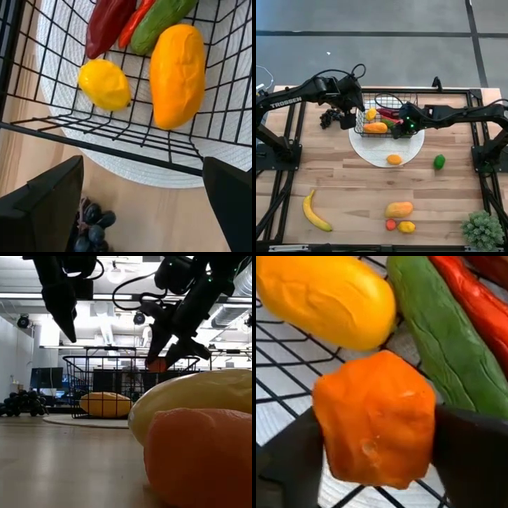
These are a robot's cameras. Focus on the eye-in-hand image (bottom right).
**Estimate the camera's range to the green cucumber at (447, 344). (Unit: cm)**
Roughly 18.0 centimeters

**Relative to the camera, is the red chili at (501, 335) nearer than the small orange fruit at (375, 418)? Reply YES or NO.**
NO

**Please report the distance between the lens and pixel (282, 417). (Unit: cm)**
Roughly 24.6 centimeters

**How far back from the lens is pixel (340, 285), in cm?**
Roughly 18.0 centimeters

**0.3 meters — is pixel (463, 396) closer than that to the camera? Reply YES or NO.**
YES

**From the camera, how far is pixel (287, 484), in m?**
Roughly 0.060 meters

